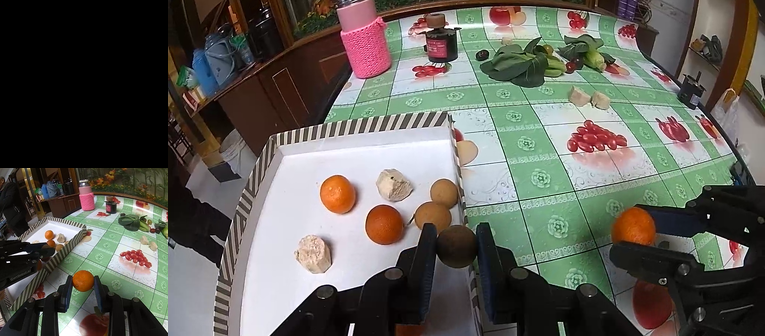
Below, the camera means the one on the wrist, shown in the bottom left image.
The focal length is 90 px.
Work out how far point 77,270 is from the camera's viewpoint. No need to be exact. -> 20 cm
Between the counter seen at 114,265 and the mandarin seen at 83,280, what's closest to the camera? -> The mandarin
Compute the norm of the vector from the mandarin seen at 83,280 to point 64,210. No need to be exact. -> 153 cm
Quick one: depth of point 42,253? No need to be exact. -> 14 cm
